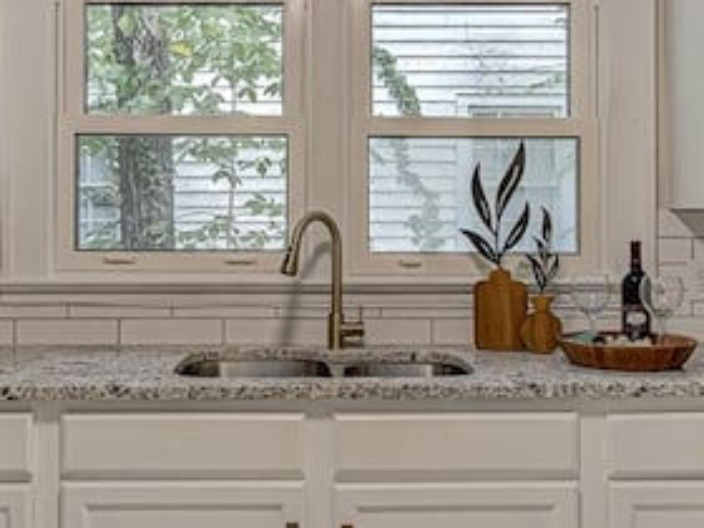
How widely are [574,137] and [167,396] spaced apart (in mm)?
1451

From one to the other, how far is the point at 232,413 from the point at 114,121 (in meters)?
1.08

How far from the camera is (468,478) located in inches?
90.1

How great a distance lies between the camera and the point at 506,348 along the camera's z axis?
2.84m

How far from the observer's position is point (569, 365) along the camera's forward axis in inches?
100

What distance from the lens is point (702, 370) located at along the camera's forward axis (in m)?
2.46

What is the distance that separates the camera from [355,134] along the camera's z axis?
9.64 ft

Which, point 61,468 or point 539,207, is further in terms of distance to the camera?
point 539,207

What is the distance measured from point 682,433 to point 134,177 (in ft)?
5.42

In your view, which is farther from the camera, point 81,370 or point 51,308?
point 51,308

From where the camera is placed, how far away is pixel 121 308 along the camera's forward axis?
9.60 feet

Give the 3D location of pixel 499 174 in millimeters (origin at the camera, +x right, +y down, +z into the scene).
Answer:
(430, -263, 2996)

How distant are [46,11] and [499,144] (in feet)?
4.48

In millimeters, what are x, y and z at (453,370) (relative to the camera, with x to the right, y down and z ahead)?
(264, 277, 2672)

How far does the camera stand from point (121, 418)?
2266 millimetres

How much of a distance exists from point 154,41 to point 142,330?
84cm

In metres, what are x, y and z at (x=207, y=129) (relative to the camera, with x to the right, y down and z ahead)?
(-0.42, -0.39, 2.94)

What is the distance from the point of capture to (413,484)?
89.9 inches

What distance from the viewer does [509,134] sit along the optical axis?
9.77 feet

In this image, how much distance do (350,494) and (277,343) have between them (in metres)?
0.74

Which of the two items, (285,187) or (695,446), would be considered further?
(285,187)
